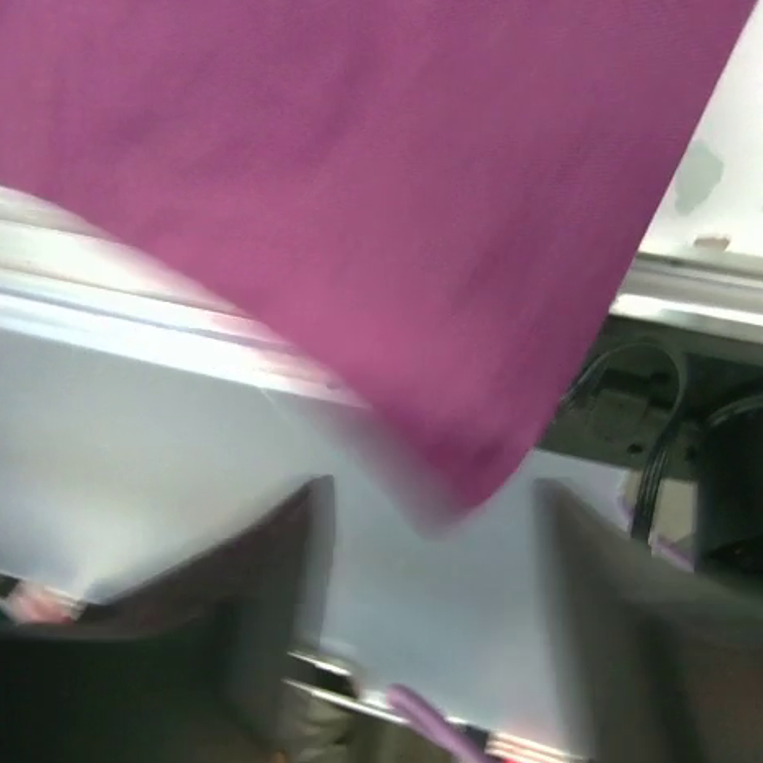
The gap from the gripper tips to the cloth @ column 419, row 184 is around 11 cm.
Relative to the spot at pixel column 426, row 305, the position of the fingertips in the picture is lower.
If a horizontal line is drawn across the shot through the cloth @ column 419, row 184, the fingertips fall below it.
